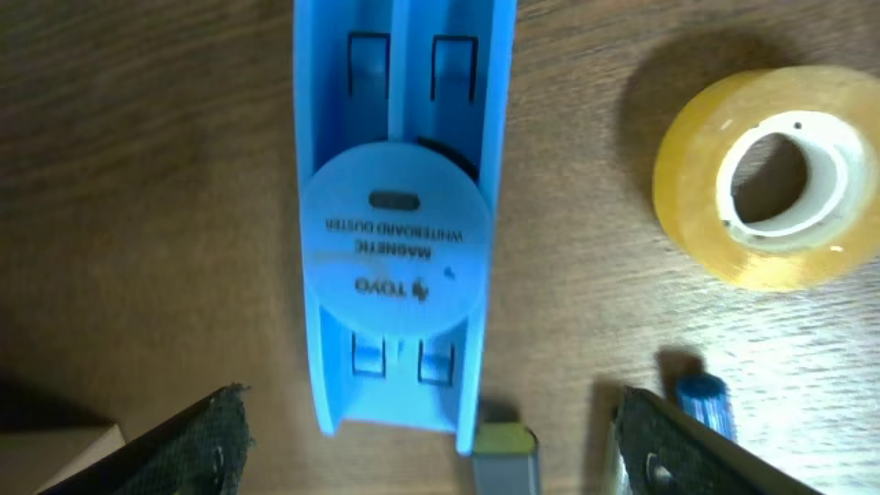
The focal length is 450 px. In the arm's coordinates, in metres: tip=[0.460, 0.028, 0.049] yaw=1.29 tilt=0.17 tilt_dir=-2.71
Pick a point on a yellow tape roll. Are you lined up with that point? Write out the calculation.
Yellow tape roll: at (763, 180)
Where the gripper would land: (448, 338)
Gap right in the picture ≈ 0.088 m
Gap up in the picture ≈ 0.042 m
Picture right, in the arm's axes = (cos(yaw), sin(yaw)) = (cos(1.29), sin(1.29)) = (0.277, 0.961)
Picture up, in the arm's axes = (-sin(yaw), cos(yaw)) = (-0.961, 0.277)
Move = gap right × picture right + gap up × picture up = 0.088 × (0.277, 0.961) + 0.042 × (-0.961, 0.277) = (-0.016, 0.096) m
Target = tip + move = (0.460, 0.028) + (-0.016, 0.096) = (0.444, 0.124) m
Distance to move = √((-0.016)² + 0.096²) = 0.097 m
Lined up (within 0.02 m)? 0.097 ≥ 0.02, so no
